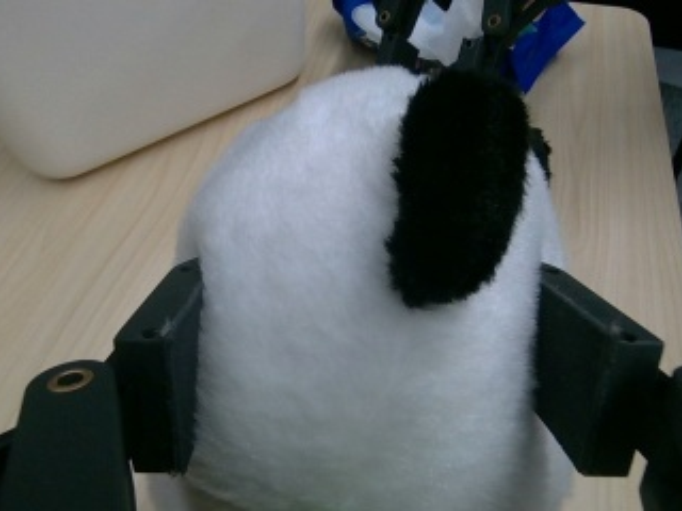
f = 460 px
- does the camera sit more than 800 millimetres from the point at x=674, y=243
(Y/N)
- N
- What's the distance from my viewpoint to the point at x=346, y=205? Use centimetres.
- approx. 8.0 centimetres
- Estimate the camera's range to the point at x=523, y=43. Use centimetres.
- approx. 38.1 centimetres
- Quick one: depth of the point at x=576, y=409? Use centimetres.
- approx. 7.6 centimetres
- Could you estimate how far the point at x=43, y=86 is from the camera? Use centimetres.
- approx. 28.0 centimetres
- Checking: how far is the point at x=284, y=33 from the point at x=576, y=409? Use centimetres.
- approx. 35.3 centimetres
